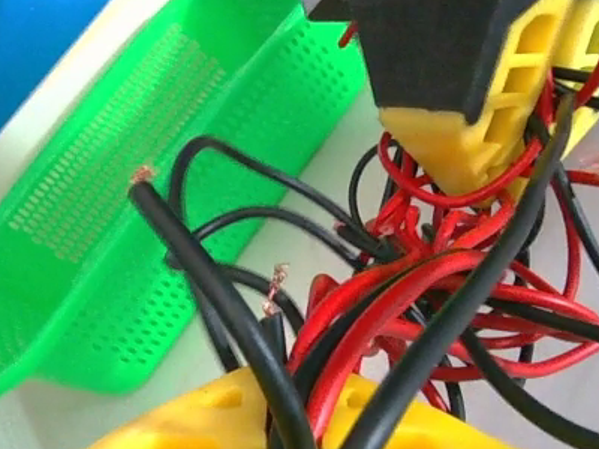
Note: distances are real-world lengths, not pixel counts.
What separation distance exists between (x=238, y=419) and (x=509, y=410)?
193mm

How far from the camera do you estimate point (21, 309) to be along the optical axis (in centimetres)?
47.7

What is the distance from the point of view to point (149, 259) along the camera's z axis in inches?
14.03

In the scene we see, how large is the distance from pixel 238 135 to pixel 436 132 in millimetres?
225

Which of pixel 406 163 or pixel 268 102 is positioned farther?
pixel 268 102

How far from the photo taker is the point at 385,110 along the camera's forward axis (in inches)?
6.58

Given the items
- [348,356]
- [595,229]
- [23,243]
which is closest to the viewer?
[348,356]

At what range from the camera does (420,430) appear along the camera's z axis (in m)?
0.074

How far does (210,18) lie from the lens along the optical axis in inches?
21.83

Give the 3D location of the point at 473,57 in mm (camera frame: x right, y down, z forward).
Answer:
(41, -39, 136)

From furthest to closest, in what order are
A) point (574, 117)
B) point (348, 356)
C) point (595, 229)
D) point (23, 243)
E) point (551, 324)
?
point (23, 243) > point (595, 229) > point (574, 117) > point (551, 324) > point (348, 356)

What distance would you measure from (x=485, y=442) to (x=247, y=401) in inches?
1.23

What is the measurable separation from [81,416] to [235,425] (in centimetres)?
39.9

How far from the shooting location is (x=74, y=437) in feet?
1.378

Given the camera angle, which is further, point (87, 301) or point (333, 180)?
point (333, 180)

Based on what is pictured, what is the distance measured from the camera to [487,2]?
0.424 ft

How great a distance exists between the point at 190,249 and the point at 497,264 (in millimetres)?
41

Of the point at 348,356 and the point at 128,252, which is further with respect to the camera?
the point at 128,252

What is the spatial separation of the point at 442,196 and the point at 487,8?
5.1cm

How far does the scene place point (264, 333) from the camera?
0.070 metres

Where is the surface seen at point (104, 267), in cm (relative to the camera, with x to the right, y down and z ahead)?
(-10.9, 2.4, 32.8)

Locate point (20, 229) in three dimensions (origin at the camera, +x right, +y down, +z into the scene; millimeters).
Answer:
(-254, 5, 529)

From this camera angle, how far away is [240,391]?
0.086 meters
